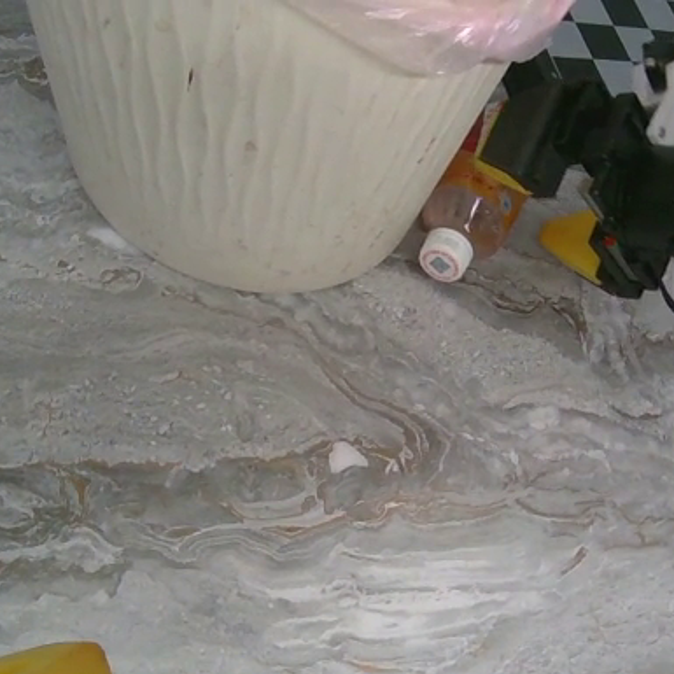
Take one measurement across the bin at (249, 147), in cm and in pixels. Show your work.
True size ≈ 18.9 cm
Edge pixels: (51, 84), (427, 194)
Apparent size = sqrt((427 - 51)^2 + (194 - 84)^2) = 392 px
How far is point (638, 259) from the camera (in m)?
0.400
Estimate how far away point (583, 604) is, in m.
0.399
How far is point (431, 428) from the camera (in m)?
0.410
